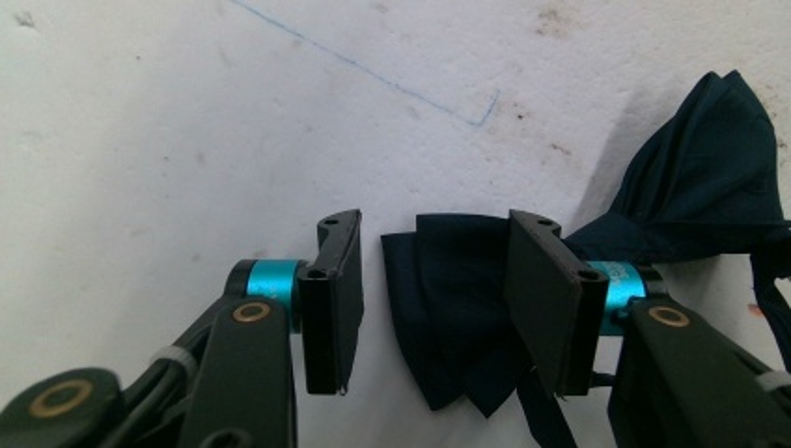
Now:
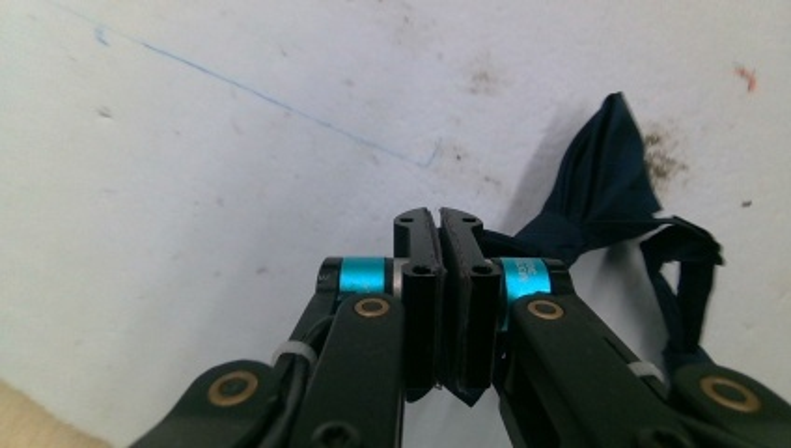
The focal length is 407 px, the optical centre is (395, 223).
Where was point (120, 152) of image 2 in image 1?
[50, 78]
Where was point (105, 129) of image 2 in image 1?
[25, 43]
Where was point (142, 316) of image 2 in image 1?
[87, 313]
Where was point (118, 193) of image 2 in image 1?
[48, 138]
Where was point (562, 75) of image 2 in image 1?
[647, 21]
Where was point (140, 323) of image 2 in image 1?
[84, 324]
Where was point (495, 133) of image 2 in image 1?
[565, 88]
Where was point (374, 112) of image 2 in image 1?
[413, 50]
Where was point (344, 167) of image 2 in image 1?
[372, 119]
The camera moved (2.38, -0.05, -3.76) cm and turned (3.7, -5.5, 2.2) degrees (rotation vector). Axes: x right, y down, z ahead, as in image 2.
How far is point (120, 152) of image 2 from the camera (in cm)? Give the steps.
In image 1: (50, 78)
Lens distortion: small
Corrected for the turn = (50, 78) rotated by (-3.7, 5.5, -2.2) degrees = (114, 127)
Parallax in y = 127 - 152 = -25 px
Pixels from centre = 127 - 223 = -96 px
Depth = (focal length * move down - pixels from centre * move ahead) / parallax = (407 * (-0.05) - (-96) * (-3.76)) / (-25) = (-20.35 - 360.96) / (-25) = -381.31 / (-25) = 15.3 cm
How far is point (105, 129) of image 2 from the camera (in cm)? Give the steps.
In image 1: (25, 43)
Lens distortion: small
Corrected for the turn = (25, 43) rotated by (-3.7, 5.5, -2.2) degrees = (93, 98)
Parallax in y = 98 - 129 = -31 px
Pixels from centre = 98 - 223 = -125 px
Depth = (focal length * move down - pixels from centre * move ahead) / parallax = (407 * (-0.05) - (-125) * (-3.76)) / (-31) = (-20.35 - 470) / (-31) = -490.35 / (-31) = 15.8 cm
